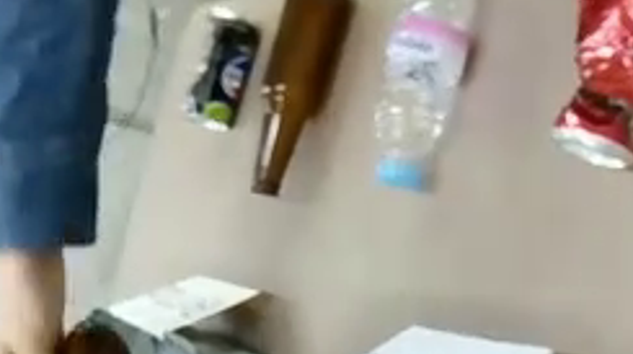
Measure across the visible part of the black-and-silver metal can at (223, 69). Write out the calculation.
Physical span ≈ 11.6 cm
Endpoints: (206, 127), (239, 18)
Span in the image = √((239 − 206)² + (127 − 18)²) = 114 px
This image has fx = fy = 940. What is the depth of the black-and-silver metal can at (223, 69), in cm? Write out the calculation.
Depth = focal length × physical span / span in the image = 940 × 11.6 / 114 = 95.6 cm
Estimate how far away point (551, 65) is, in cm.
59.5
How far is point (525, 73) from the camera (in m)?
0.613
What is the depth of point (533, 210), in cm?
58.3
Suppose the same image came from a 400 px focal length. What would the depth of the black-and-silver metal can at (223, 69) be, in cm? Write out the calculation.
Depth = focal length × physical span / span in the image = 400 × 11.6 / 114 = 40.7 cm
